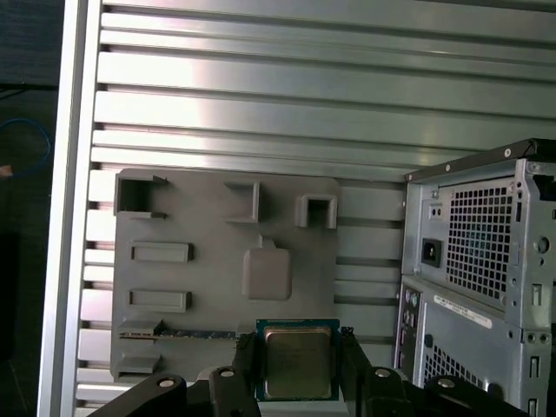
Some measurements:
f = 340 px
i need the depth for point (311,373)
14.8cm or so.

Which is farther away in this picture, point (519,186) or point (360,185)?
Point (360,185) is deeper.

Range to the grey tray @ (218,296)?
The depth is 33.9cm.

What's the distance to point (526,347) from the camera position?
The camera is 17.9cm from point (526,347).

